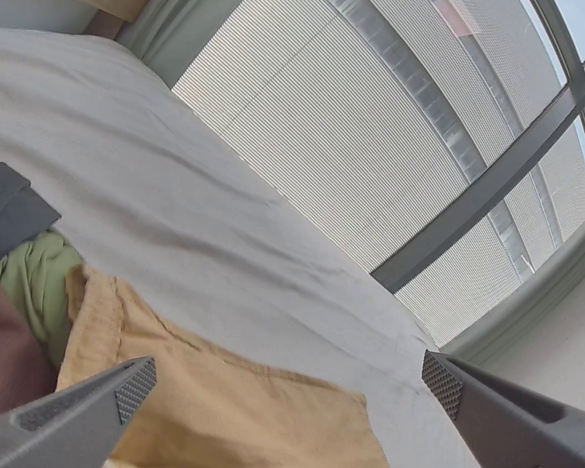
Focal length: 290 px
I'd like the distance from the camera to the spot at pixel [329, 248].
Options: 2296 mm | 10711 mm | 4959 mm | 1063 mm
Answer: 1063 mm
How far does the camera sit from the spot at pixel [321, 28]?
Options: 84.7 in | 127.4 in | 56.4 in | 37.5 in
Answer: 37.5 in
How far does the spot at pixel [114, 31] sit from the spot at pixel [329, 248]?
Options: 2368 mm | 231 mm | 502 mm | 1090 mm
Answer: 1090 mm
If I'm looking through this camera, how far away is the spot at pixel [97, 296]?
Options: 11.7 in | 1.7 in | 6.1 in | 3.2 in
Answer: 6.1 in
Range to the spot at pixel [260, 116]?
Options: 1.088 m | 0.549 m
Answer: 1.088 m
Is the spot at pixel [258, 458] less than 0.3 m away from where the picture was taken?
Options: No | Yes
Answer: Yes
